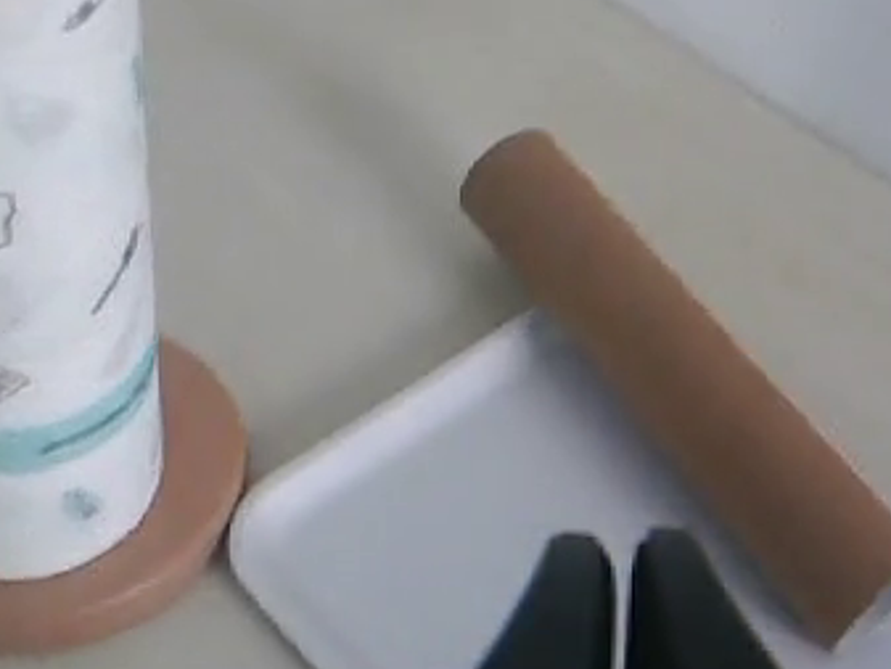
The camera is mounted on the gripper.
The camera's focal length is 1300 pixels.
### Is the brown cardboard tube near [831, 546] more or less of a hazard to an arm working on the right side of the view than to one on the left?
more

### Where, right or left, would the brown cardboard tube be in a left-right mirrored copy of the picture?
left

